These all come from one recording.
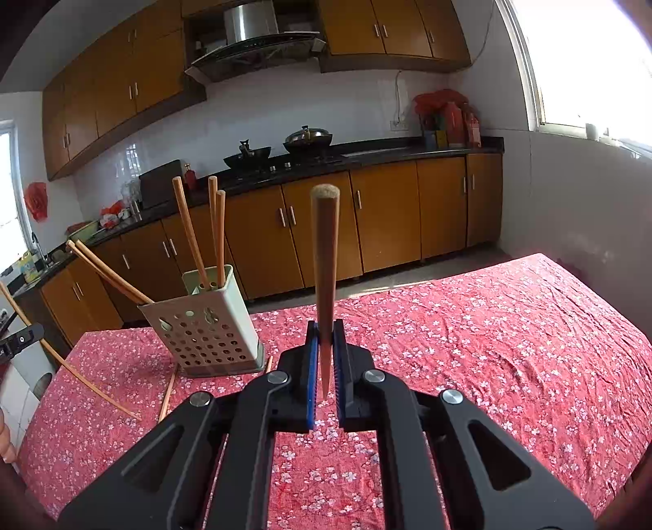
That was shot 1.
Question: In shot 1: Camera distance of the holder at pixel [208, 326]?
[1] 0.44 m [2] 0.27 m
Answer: [2]

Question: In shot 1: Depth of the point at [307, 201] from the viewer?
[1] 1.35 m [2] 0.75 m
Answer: [1]

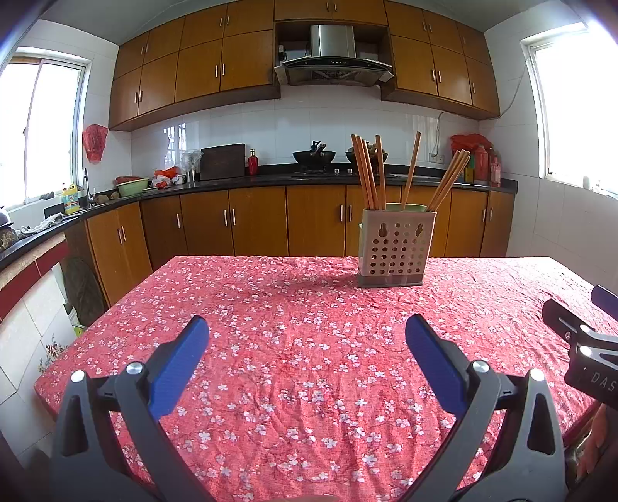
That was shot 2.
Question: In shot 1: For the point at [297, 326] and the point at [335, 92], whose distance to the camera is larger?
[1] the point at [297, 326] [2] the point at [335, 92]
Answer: [2]

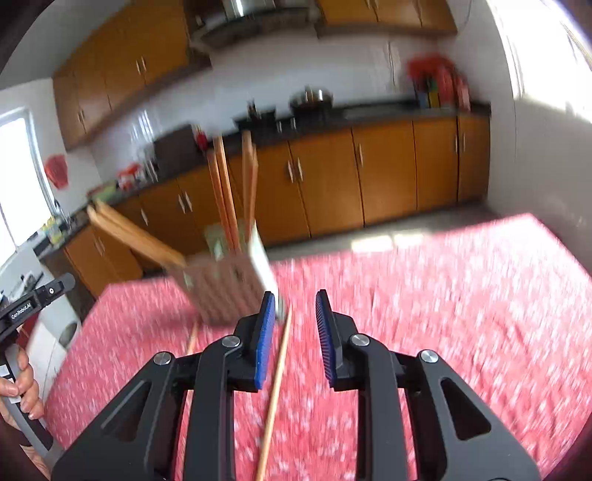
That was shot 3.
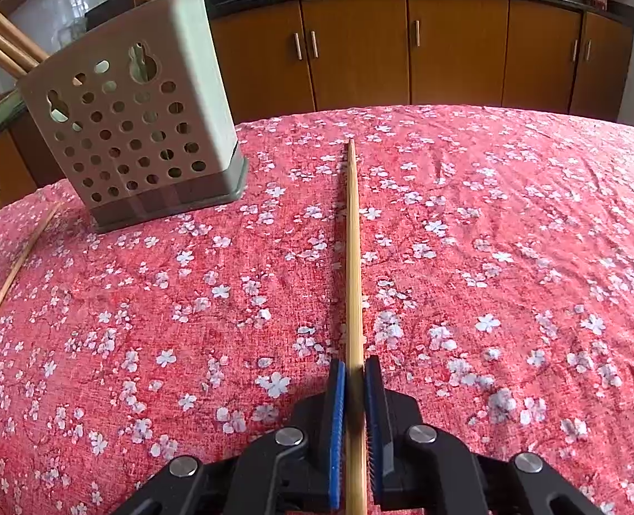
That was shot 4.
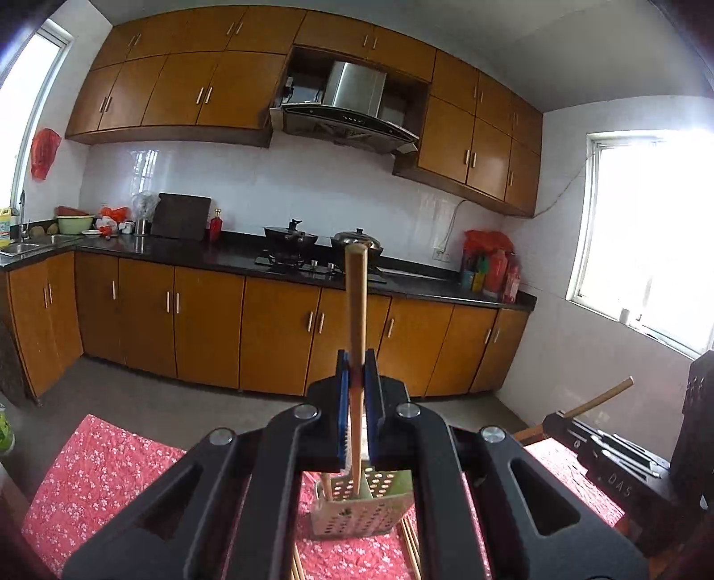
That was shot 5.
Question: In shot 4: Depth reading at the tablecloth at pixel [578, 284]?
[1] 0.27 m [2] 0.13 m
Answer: [2]

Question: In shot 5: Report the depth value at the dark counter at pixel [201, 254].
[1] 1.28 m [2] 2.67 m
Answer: [1]

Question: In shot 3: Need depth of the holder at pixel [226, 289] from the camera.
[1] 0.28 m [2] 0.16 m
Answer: [1]

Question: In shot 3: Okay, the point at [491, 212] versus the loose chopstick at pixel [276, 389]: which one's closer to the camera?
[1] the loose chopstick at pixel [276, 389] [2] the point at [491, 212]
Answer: [1]

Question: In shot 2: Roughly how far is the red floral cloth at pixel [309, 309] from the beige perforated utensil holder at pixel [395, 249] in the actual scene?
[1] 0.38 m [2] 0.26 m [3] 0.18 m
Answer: [3]

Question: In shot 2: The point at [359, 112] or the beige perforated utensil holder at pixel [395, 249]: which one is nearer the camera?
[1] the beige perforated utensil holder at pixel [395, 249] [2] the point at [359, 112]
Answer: [1]

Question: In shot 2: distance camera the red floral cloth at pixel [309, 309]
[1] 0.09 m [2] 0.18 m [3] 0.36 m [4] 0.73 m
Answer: [3]

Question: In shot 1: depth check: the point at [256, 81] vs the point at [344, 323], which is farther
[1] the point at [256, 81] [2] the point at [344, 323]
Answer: [1]

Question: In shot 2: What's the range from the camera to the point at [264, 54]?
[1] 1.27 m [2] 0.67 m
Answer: [1]

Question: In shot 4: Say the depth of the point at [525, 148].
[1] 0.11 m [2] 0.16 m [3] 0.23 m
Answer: [3]

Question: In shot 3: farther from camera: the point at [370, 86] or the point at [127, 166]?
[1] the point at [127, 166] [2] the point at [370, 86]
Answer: [1]

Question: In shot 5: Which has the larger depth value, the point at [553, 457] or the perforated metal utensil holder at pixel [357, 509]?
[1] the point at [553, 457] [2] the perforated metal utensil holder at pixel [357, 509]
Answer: [1]

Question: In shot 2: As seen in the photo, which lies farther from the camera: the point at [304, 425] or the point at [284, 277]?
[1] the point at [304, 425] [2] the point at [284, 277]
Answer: [2]

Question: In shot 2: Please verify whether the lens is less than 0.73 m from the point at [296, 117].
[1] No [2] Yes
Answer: [1]

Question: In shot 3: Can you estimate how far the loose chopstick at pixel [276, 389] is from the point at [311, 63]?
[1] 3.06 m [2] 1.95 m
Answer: [2]

